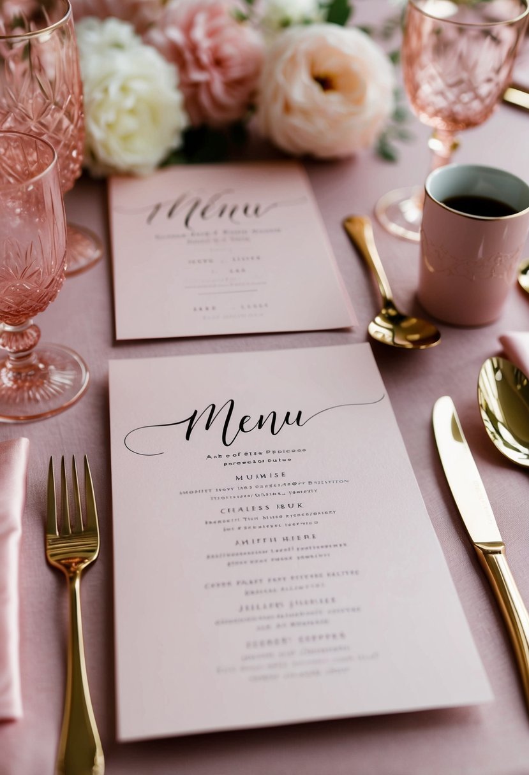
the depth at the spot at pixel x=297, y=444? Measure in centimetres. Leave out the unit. 58.9
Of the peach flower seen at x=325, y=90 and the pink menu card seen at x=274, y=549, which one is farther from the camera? peach flower
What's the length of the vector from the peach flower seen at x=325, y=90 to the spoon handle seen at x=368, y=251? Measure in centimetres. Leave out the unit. 13.1
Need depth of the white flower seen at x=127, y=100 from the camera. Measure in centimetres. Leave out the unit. 72.5
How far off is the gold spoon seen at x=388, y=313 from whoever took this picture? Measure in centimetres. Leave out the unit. 66.2
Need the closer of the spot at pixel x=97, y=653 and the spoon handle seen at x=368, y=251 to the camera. spot at pixel x=97, y=653
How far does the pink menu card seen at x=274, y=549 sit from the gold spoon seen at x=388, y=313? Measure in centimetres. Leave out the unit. 18.2
